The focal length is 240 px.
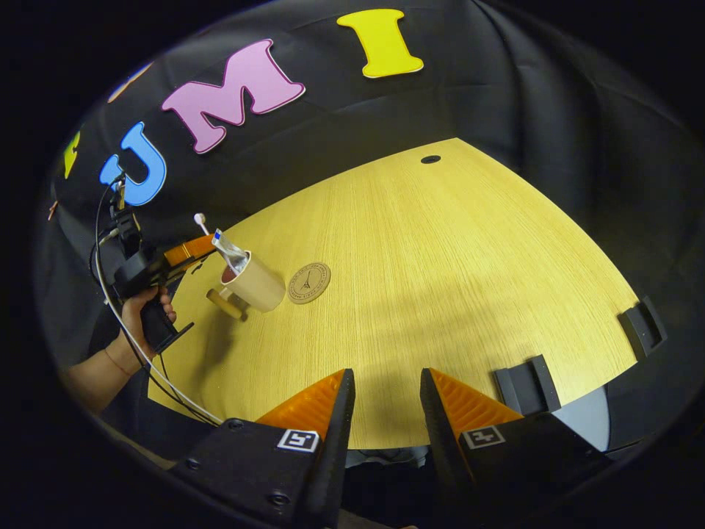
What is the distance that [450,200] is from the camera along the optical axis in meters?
0.397

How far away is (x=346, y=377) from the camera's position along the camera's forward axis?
12.6 cm

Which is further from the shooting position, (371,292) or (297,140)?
(297,140)

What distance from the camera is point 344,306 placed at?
33.8cm

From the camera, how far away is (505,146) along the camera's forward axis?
1.776 ft

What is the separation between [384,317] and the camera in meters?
0.291

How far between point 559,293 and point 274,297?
0.433 meters

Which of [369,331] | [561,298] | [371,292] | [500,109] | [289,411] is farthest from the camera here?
[500,109]

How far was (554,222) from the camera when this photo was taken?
24.6 centimetres

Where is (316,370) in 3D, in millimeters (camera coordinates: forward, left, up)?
(280, 50, -157)

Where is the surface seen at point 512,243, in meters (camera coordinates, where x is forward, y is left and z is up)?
(0.268, -0.217, 0.035)

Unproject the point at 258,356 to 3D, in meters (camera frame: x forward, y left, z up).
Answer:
(0.345, 0.162, -0.172)

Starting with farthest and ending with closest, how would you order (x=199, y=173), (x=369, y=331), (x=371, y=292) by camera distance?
(x=199, y=173)
(x=371, y=292)
(x=369, y=331)

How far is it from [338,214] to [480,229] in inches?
12.77

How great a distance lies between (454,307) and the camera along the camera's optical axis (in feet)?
0.825

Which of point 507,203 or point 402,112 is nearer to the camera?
point 507,203

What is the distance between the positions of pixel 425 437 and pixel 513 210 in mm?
377

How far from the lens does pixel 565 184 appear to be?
415 mm

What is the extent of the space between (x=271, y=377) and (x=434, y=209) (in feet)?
1.377

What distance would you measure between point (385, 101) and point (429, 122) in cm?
16.1

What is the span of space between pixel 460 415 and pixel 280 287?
1.285 ft

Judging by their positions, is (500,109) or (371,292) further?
(500,109)

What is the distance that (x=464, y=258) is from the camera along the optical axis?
0.295 m
